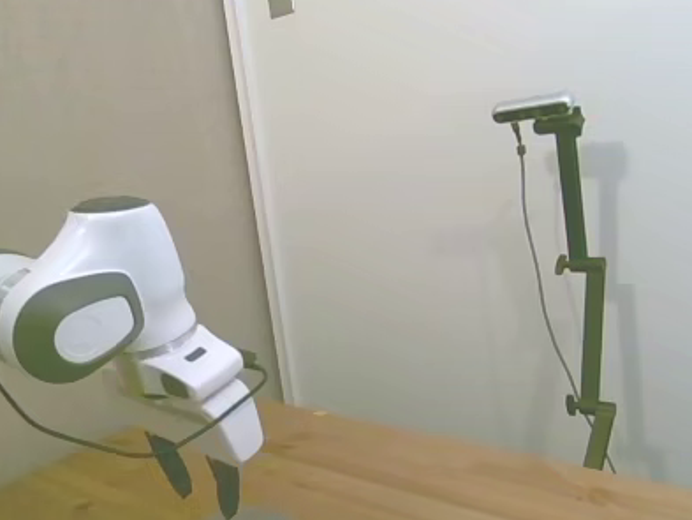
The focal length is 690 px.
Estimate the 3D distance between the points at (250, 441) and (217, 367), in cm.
8.1
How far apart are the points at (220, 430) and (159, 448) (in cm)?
15.3
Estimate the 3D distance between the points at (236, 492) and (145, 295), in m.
0.25
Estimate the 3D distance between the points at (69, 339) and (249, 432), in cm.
19.1
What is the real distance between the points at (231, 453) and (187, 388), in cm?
8.0
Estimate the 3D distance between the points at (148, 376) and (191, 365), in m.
0.04
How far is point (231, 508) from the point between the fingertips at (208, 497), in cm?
4.1
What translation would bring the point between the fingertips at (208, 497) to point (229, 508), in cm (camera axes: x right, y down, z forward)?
2.7, 0.2, -3.2
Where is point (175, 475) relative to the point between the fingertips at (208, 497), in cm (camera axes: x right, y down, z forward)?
-3.7, -2.5, 0.2
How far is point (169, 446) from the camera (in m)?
0.75
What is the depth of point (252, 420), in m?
0.65
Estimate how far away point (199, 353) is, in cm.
63.7
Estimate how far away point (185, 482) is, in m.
0.78
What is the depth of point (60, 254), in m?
0.56
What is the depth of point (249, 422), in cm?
64.6
